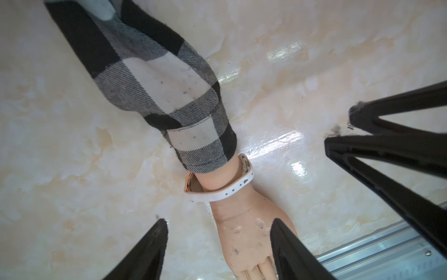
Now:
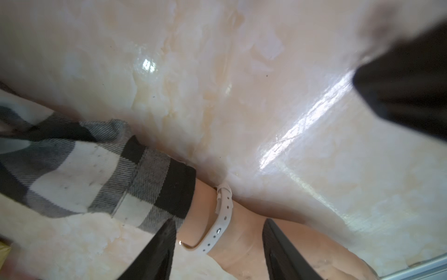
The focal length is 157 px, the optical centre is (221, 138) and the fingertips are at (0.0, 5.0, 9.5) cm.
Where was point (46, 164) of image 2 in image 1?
[134, 50]
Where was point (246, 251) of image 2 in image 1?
[247, 208]
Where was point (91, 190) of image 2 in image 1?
[183, 98]
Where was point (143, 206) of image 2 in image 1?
[213, 134]
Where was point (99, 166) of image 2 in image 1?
[188, 84]
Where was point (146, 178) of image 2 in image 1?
[222, 115]
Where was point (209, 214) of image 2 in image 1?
[238, 169]
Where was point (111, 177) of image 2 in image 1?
[200, 98]
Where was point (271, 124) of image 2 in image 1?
[288, 128]
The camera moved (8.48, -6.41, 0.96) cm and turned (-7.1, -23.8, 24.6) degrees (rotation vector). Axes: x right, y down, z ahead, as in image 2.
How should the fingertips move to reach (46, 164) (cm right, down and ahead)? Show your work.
In image 1: (134, 50)
Lens distortion: small
Corrected for the turn = (134, 50) rotated by (7.1, 23.8, -24.6) degrees = (174, 68)
Disparity in x = 174 − 46 = 128 px
Pixels from centre = 174 − 221 = -47 px
Depth = (focal length × move right − pixels from centre × move ahead) ÷ disparity = (157 × 8.48 − (-47) × 0.96) ÷ 128 = (1331.36 − (-45.12)) ÷ 128 = 1376.48 ÷ 128 = 10.8 cm
Right of the camera = (x − centre x) × depth ÷ focal length = (46 − 221) × 10.8 ÷ 157 = -12.0 cm
Down from the camera = (y − centre y) × depth ÷ focal length = (164 − 138) × 10.8 ÷ 157 = 1.8 cm
Offset = (right, down, depth) − fingertips = (-12.0, 1.8, 10.8) − (0.0, 5.0, 9.5) = (-12.0, -3.2, 1.3) cm
Would the fingertips close on that exact spot? no
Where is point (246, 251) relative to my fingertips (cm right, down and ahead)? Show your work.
In image 1: (247, 208)
Lens distortion: small
Corrected for the turn = (247, 208) rotated by (7.1, 23.8, -24.6) degrees = (348, 163)
Disparity in x = 348 − 246 = 102 px
Pixels from centre = 348 − 221 = 127 px
Depth = (focal length × move right − pixels from centre × move ahead) ÷ disparity = (157 × 8.48 − 127 × 0.96) ÷ 102 = (1331.36 − 121.92) ÷ 102 = 1209.44 ÷ 102 = 11.9 cm
Right of the camera ≈ 1.9 cm
Down from the camera ≈ 8.1 cm
Offset = (right, down, depth) − fingertips = (1.9, 8.1, 11.9) − (0.0, 5.0, 9.5) = (1.9, 3.1, 2.4) cm
Would the fingertips close on that exact spot? no
